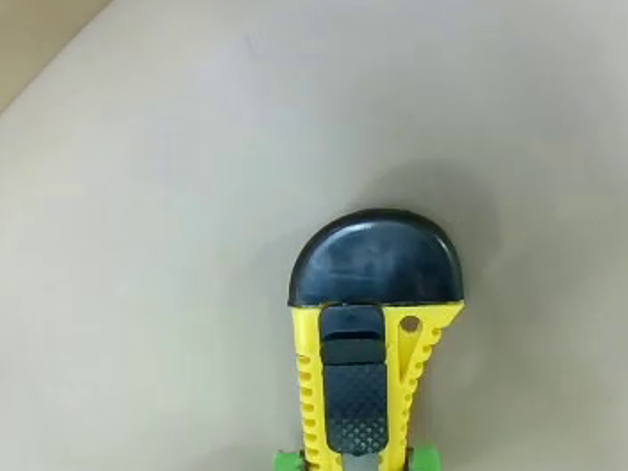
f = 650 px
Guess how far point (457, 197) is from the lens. approximately 15.1 centimetres
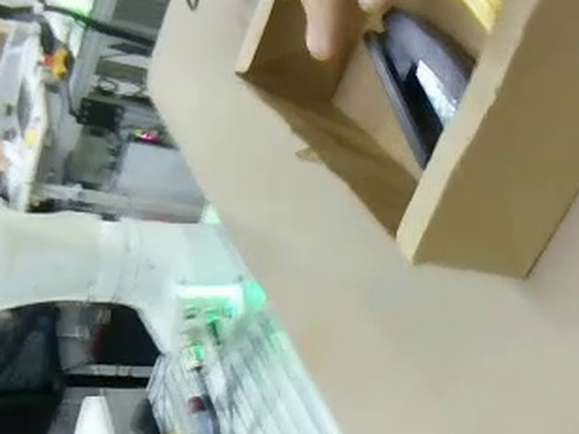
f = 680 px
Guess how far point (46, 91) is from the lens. approximately 230.9 centimetres
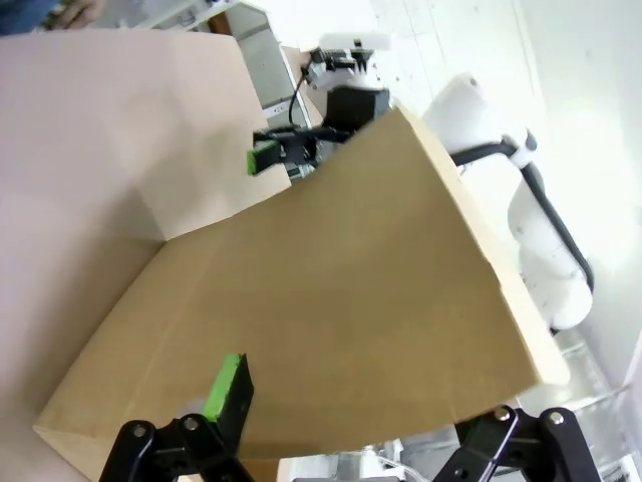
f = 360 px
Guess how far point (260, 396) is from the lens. approximately 13.3 centimetres
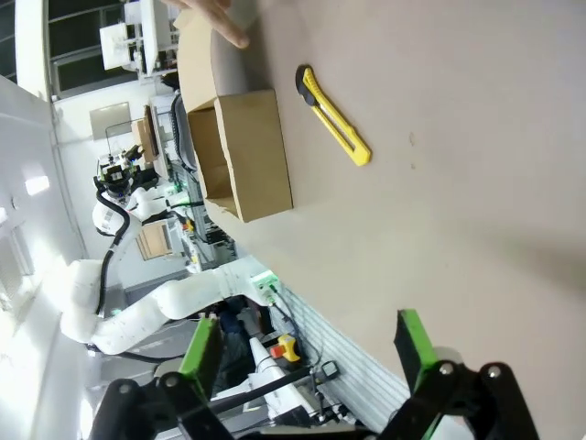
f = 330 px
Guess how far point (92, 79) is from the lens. approximately 454.6 centimetres
